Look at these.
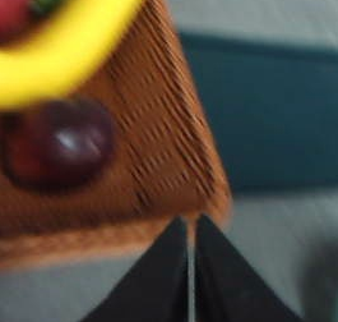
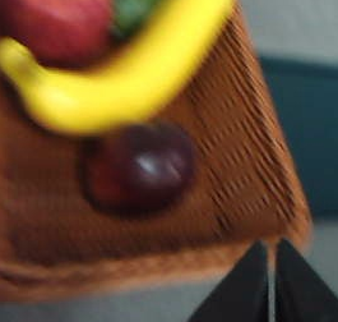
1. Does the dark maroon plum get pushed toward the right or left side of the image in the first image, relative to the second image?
Left
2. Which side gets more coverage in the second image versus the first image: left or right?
Left
